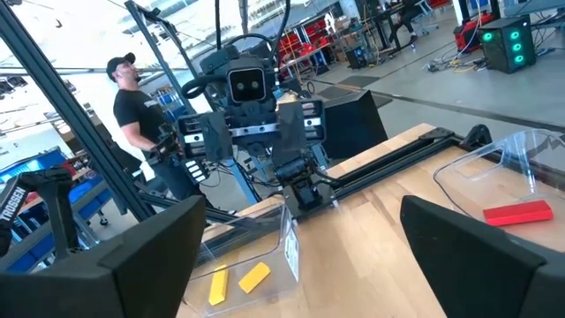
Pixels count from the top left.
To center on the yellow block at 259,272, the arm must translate left.
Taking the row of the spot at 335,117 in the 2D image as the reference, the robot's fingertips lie below it.
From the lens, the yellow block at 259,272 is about 47.9 centimetres away.
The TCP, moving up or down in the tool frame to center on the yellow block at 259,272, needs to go 29.4 centimetres down.
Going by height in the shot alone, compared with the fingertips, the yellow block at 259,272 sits lower.
